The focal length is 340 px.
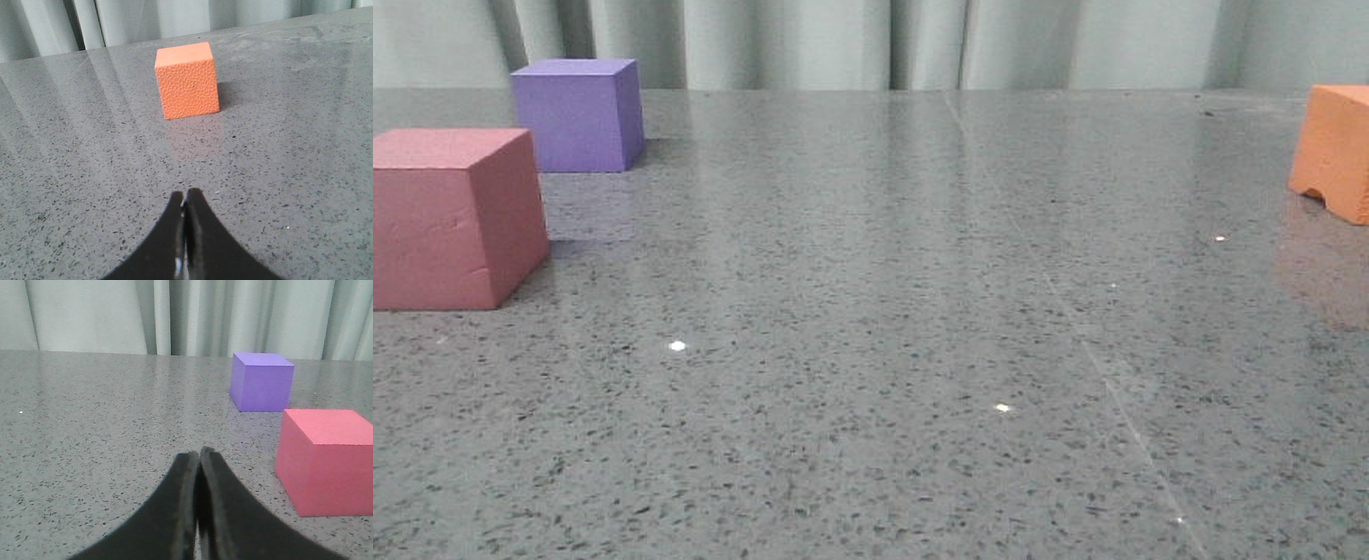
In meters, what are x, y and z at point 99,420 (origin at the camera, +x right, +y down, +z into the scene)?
(-0.095, 0.000, 0.374)

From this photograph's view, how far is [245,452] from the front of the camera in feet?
1.056

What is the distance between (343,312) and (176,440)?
502 mm

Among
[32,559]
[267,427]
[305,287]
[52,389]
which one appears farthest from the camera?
[305,287]

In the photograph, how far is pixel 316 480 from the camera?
23.3 centimetres

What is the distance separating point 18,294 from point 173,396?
1.166ft

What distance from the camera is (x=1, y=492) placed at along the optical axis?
0.258 m

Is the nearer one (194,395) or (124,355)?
(194,395)

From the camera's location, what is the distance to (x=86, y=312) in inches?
24.10

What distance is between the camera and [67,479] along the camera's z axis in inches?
10.86

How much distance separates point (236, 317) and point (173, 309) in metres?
0.122

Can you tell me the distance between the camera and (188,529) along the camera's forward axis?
7.9cm

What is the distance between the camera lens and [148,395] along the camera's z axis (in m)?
0.450

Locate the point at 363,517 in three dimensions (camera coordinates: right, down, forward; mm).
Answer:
(128, 69, 247)

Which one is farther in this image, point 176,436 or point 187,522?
point 176,436

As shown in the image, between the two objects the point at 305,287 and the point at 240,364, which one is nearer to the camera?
the point at 240,364

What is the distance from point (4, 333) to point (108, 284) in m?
0.207

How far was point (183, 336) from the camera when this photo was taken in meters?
0.664

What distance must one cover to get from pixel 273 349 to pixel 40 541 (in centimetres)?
58.6

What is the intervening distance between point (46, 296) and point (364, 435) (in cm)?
57.0

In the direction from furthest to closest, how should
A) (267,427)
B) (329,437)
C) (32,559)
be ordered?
(267,427) > (329,437) > (32,559)

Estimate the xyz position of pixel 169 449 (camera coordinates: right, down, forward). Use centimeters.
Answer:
(-1.6, 2.8, 32.3)

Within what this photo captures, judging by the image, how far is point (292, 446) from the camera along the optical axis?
25.5 centimetres
